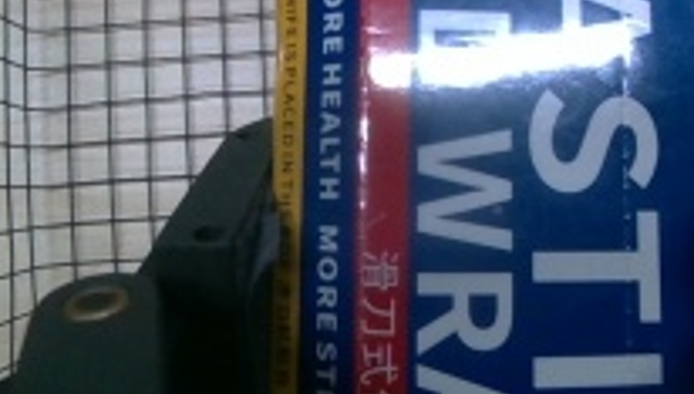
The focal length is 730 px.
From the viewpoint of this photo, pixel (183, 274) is 7.2 cm away.
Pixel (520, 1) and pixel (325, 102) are 2.5 cm apart.
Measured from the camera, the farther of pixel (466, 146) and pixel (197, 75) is pixel (197, 75).
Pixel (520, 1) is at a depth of 8.0 cm.
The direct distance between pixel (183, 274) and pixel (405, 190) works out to 2.4 cm.
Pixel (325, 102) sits 8.0 cm from the camera.
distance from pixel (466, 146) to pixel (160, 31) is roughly 19.2 cm
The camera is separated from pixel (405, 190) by 7.8 cm.
